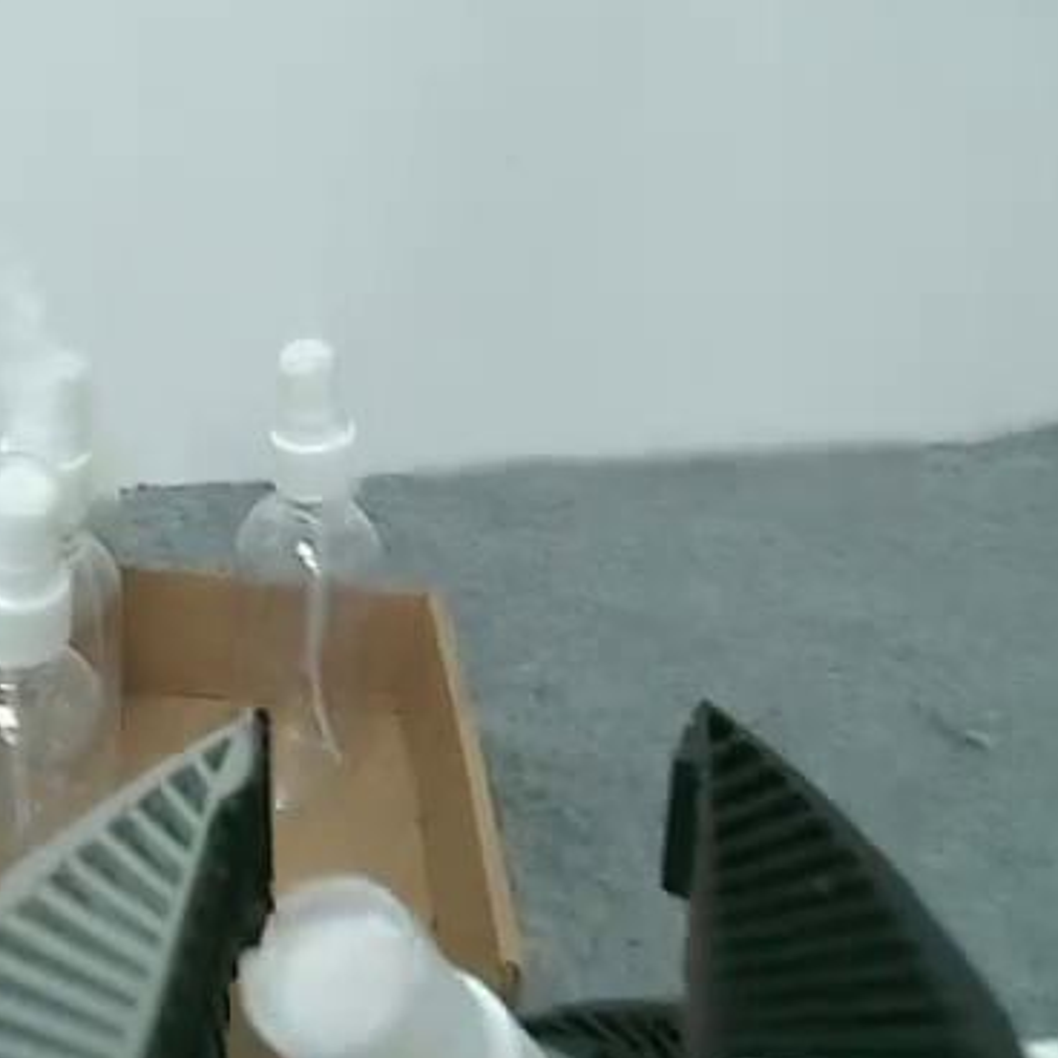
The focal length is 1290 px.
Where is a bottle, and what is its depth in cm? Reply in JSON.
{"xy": [309, 539], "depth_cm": 38.7}
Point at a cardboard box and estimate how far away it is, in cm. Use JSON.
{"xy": [403, 817], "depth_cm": 42.2}
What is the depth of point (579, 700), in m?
0.51
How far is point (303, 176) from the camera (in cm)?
55.0
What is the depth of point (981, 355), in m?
0.77
